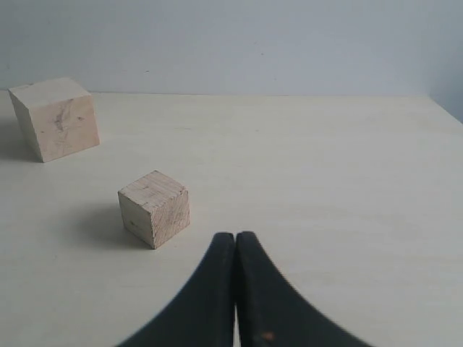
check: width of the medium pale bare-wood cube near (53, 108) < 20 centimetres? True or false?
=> true
